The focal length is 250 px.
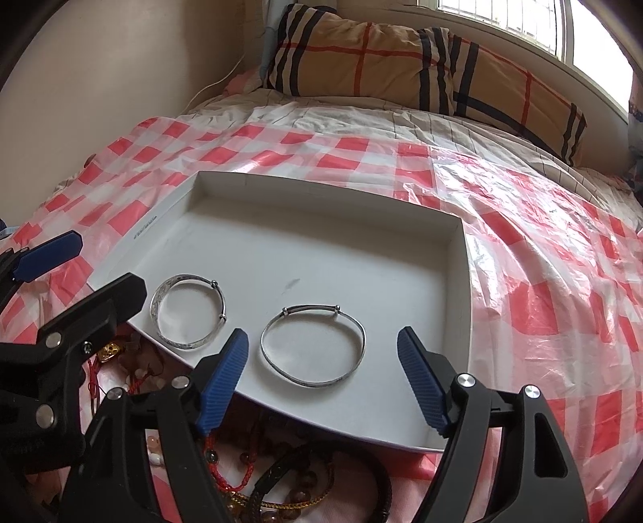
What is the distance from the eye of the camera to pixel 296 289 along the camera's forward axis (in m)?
0.184

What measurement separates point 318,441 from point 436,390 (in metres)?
0.075

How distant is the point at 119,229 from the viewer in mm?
215

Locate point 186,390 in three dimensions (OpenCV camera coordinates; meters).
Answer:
(-0.045, 0.040, 0.065)

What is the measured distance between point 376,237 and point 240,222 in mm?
133

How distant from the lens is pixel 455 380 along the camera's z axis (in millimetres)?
72

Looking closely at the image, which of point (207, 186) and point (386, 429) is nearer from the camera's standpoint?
point (386, 429)

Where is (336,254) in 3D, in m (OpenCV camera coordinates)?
(0.011, -0.012, 0.206)

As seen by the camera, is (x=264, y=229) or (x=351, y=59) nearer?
(x=264, y=229)

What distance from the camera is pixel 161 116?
60.4 centimetres

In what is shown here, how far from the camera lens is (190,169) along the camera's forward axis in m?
0.341

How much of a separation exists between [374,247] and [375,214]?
0.031m

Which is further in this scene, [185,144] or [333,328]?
[185,144]

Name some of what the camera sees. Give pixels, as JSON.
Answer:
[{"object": "thin silver bangle", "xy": [313, 346]}]

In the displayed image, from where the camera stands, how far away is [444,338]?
0.506ft

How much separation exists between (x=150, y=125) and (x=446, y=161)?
0.692 metres

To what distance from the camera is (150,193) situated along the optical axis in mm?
267

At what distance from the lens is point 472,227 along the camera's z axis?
0.229m
